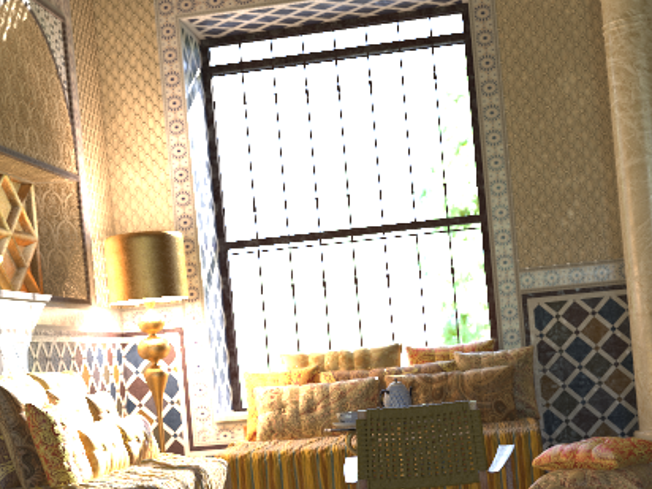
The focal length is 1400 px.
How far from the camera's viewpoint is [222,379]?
14231 millimetres

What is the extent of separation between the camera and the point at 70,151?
41.9 ft

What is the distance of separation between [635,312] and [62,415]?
5.41m

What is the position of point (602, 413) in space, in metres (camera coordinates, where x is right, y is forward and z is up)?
(2.58, 13.22, -1.59)

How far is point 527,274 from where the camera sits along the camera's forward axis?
13.4 m

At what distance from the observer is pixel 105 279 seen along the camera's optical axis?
13469mm

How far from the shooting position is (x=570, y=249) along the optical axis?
1336 cm

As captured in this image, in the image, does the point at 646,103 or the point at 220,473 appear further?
the point at 646,103

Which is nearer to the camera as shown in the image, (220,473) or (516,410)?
(220,473)

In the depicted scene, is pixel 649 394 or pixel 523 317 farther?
pixel 523 317

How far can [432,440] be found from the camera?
7024 millimetres

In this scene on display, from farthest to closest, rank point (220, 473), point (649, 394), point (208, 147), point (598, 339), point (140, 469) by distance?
1. point (208, 147)
2. point (598, 339)
3. point (649, 394)
4. point (220, 473)
5. point (140, 469)

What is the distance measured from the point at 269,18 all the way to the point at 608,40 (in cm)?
351

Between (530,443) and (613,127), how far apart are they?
2.93 metres

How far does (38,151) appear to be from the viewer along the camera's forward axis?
467 inches

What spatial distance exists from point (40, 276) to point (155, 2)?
3.28 meters

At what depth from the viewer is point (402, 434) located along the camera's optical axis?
23.1 feet

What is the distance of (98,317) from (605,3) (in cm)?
536

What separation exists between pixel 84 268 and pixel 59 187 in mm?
770

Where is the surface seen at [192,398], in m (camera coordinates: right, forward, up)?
(-1.32, 13.73, -1.52)

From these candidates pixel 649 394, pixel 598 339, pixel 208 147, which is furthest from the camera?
pixel 208 147

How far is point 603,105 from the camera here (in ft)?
44.1

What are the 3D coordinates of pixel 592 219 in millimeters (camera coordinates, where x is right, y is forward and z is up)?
(2482, 13364, 222)
